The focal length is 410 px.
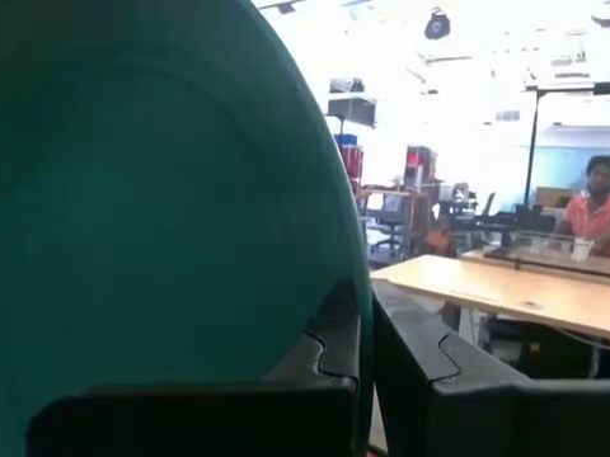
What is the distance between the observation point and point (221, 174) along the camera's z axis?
15.7 centimetres

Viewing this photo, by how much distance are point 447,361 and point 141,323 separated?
5.63 inches

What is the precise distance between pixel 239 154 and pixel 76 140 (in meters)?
0.073

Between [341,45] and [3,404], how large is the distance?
4729 mm

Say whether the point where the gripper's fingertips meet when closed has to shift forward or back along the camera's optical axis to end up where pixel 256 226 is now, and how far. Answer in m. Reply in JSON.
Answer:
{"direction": "forward", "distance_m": 0.046}

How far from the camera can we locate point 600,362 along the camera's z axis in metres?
1.848

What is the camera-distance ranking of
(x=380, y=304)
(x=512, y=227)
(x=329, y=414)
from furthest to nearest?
(x=512, y=227) → (x=380, y=304) → (x=329, y=414)

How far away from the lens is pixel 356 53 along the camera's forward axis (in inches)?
173.56

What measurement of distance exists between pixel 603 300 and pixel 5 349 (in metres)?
1.905

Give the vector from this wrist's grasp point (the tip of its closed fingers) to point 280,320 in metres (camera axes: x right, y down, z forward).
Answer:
(-0.027, 0.016, 0.044)

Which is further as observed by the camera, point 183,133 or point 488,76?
point 488,76

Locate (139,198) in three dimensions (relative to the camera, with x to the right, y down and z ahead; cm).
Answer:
(-6.6, -1.2, 17.1)

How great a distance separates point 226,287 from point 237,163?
47 mm

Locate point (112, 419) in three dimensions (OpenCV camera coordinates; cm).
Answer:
(-1.6, 1.6, 3.6)

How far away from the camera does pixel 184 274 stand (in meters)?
0.166

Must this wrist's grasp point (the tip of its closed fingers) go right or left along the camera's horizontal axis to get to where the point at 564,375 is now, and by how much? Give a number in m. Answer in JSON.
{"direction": "right", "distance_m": 1.176}

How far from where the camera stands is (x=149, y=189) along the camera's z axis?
16.9cm

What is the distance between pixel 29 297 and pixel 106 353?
43mm

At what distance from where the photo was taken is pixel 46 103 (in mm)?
170

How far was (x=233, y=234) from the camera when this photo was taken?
0.158 m

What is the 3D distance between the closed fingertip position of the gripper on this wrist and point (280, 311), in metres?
0.053

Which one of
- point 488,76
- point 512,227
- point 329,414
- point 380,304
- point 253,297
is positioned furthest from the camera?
point 488,76

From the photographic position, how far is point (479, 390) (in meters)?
0.043

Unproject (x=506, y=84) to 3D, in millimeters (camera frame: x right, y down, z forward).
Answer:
(2080, -1489, 4095)

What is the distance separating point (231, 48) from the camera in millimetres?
137

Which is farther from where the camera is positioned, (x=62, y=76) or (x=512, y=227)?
(x=512, y=227)

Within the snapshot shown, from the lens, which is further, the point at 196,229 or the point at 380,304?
the point at 196,229
